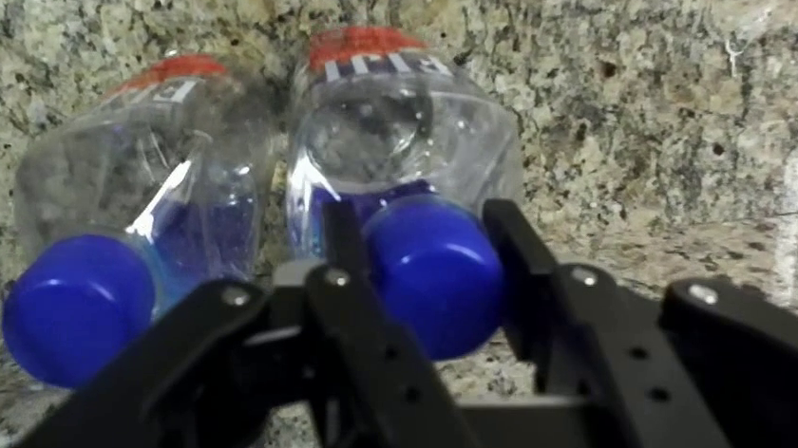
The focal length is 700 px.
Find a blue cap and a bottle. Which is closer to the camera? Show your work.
Blue cap: at (81, 301), depth: about 14.4 cm
Bottle: at (144, 179), depth: about 18.5 cm
Comparison: 14.4 < 18.5
Answer: blue cap
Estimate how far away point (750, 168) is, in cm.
31.7
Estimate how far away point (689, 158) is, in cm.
31.6
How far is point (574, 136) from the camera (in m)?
0.314
